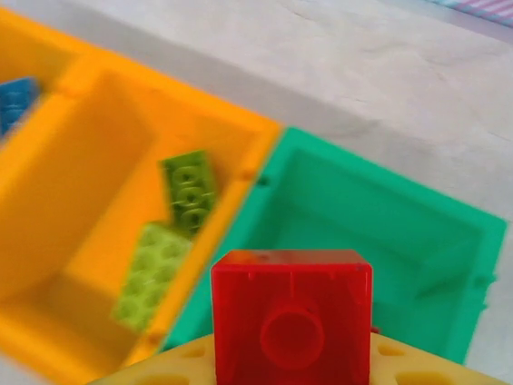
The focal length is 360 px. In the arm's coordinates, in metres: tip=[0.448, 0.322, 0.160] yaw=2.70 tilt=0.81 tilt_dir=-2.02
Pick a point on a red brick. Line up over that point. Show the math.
Red brick: pixel (291, 336)
Going straight down, the gripper lands at: (291, 353)
Offset right in the image ~ 0.000 m
Offset up in the image ~ 0.003 m
Image right, in the arm's axes = (cos(yaw), sin(yaw)) = (cos(2.70), sin(2.70)) = (-0.904, 0.427)
Image up, in the arm's axes = (-sin(yaw), cos(yaw)) = (-0.427, -0.904)
Move = offset right * image right + offset up * image up = 0.000 * (-0.904, 0.427) + 0.003 * (-0.427, -0.904) = (-0.001, -0.003) m
Target = tip + move = (0.448, 0.322) + (-0.001, -0.003) = (0.447, 0.319) m
Distance to move = sqrt((-0.001)**2 + (-0.003)**2) = 0.003 m
Lined up before the move (within 0.02 m)? 0.003 < 0.02, so yes
